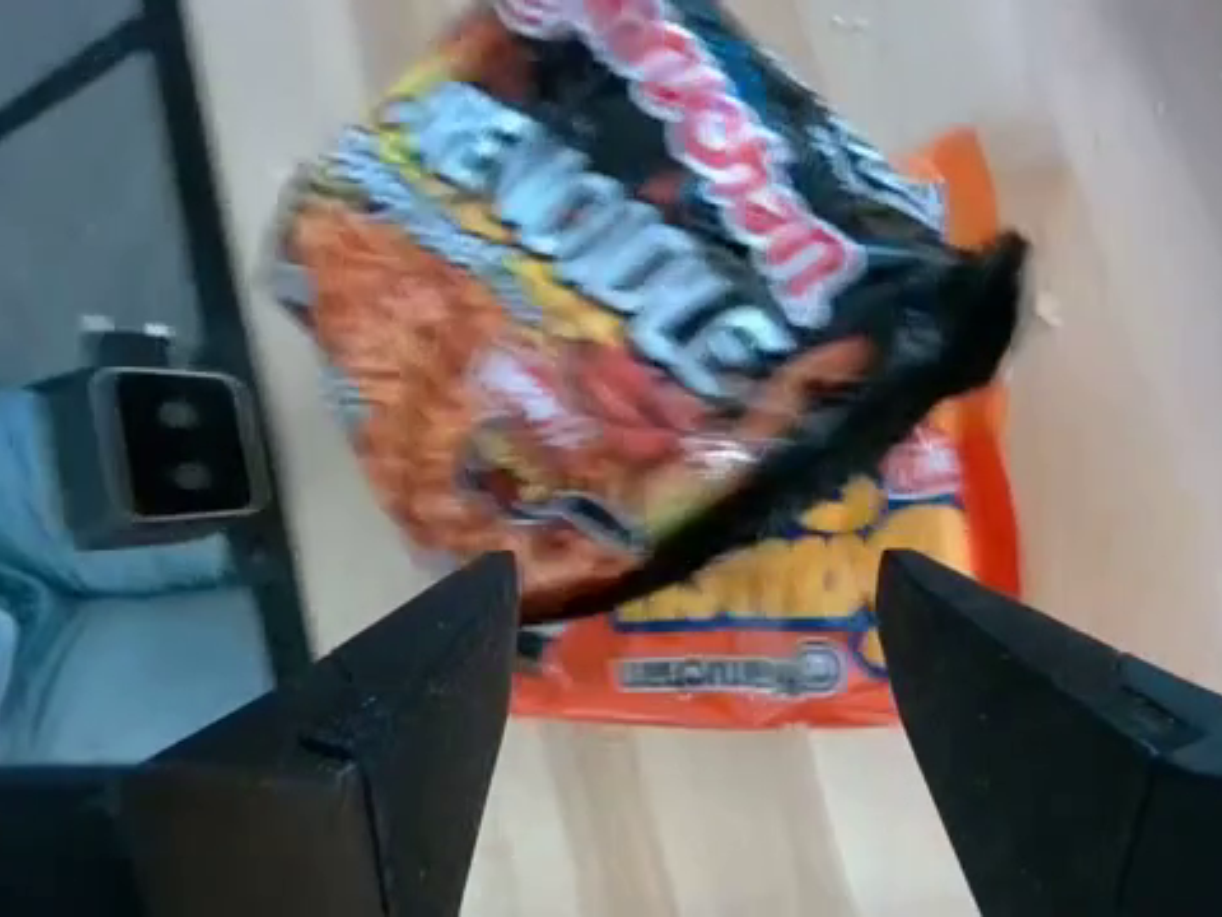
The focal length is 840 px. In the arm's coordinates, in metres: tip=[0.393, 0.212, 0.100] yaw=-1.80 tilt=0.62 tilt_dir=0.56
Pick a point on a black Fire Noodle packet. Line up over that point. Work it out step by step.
Black Fire Noodle packet: pixel (591, 281)
Going straight down, the gripper lands at: (823, 573)
Offset right in the image ≈ -0.028 m
Offset up in the image ≈ 0.050 m
Image right, in the arm's axes = (cos(yaw), sin(yaw)) = (cos(-1.80), sin(-1.80)) = (-0.227, -0.974)
Image up, in the arm's axes = (-sin(yaw), cos(yaw)) = (0.974, -0.227)
Move = offset right × image right + offset up × image up = -0.028 × (-0.227, -0.974) + 0.050 × (0.974, -0.227) = (0.055, 0.016) m
Target = tip + move = (0.393, 0.212) + (0.055, 0.016) = (0.448, 0.228) m
Length of the move = √(0.055² + 0.016²) = 0.057 m
Already lined up (within 0.02 m)? 0.057 ≥ 0.02, so no
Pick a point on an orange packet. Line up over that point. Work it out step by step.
Orange packet: pixel (851, 635)
Going straight down, the gripper lands at: (823, 573)
Offset right in the image ≈ 0.005 m
Offset up in the image ≈ -0.011 m
Image right, in the arm's axes = (cos(yaw), sin(yaw)) = (cos(-1.80), sin(-1.80)) = (-0.227, -0.974)
Image up, in the arm's axes = (-sin(yaw), cos(yaw)) = (0.974, -0.227)
Move = offset right × image right + offset up × image up = 0.005 × (-0.227, -0.974) + (-0.011) × (0.974, -0.227) = (-0.012, -0.002) m
Target = tip + move = (0.393, 0.212) + (-0.012, -0.002) = (0.381, 0.210) m
Length of the move = √((-0.012)² + (-0.002)²) = 0.012 m
Already lined up (within 0.02 m)? 0.012 < 0.02, so yes
